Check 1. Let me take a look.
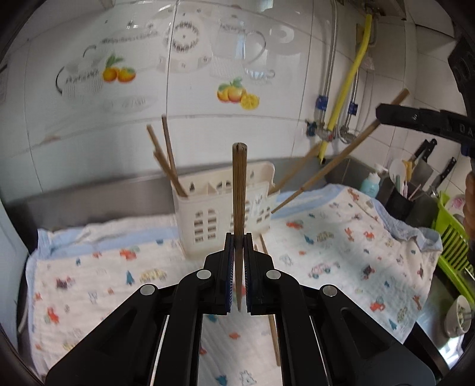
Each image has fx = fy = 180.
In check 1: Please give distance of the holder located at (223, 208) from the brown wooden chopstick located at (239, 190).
Around 18.2 cm.
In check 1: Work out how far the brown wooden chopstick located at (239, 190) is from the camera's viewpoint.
9.8 cm or so.
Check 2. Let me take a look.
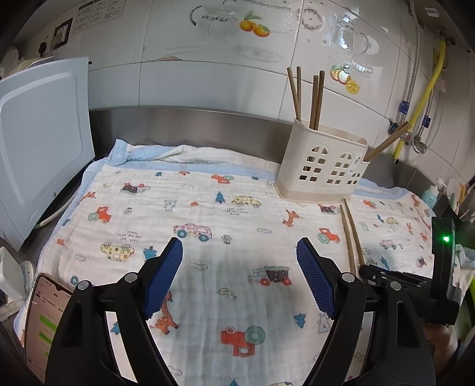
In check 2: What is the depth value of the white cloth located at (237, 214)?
It's 28.5 cm away.
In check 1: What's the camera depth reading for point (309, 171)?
Maybe 53.7 cm.
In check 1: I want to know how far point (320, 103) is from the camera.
Estimated at 41.2 cm.
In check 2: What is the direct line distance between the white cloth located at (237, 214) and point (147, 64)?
Roughly 37.1 cm in a straight line.
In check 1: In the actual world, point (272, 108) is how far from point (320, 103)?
Somewhere around 14.5 cm.
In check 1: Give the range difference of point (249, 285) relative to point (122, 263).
Around -19.5 cm, I think.
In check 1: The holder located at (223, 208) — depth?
It's about 27.6 cm away.
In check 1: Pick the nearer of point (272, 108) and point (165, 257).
Point (165, 257) is the nearer one.
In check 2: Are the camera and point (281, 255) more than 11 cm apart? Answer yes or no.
Yes.
